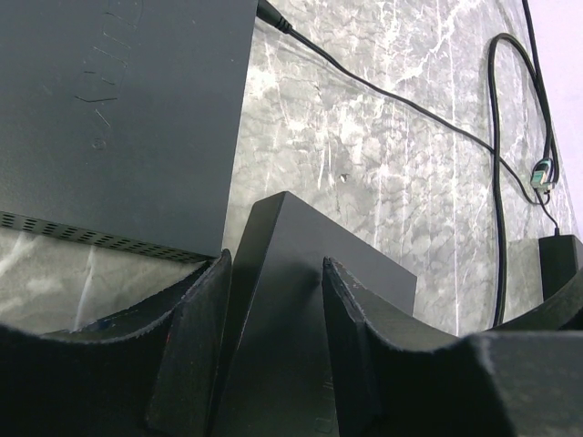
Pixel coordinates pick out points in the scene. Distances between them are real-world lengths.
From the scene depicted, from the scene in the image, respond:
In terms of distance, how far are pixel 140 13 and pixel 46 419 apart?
124 mm

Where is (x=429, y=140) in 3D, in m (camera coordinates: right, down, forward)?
(0.116, -0.067, 0.297)

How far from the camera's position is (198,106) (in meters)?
0.129

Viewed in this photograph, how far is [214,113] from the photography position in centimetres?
13.3

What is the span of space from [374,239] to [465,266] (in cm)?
12.5

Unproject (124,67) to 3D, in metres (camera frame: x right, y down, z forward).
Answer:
(-0.053, -0.049, 0.113)

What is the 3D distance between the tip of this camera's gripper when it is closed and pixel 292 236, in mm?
14

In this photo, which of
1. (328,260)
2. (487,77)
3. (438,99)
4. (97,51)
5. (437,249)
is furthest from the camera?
(487,77)

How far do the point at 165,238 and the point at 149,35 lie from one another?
70 mm

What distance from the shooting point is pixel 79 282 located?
0.118 metres

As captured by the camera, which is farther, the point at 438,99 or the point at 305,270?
the point at 438,99

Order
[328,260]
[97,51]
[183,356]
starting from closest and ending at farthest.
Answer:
[183,356] < [97,51] < [328,260]

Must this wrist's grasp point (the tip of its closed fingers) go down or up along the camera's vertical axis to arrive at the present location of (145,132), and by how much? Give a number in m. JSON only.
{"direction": "up", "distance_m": 0.046}

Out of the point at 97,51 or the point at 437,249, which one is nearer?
the point at 97,51

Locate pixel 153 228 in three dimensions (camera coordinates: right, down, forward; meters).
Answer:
(-0.043, 0.003, 0.111)

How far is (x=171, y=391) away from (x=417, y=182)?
23.9 centimetres

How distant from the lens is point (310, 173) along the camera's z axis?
0.197 meters

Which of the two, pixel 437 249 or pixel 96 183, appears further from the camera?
pixel 437 249

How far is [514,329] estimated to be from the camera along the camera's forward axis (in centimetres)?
15.0

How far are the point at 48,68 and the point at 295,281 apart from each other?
0.346 ft

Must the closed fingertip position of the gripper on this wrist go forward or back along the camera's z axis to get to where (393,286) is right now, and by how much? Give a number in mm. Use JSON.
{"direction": "forward", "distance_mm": 32}

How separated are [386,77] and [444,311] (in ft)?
0.596

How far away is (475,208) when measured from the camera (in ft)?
1.094

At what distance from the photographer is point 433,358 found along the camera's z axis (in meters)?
0.041

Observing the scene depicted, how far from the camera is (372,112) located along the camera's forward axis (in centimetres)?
24.8

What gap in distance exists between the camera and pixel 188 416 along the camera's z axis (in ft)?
0.297

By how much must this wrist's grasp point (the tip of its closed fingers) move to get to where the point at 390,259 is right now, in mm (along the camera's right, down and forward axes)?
(58, 3, 35)
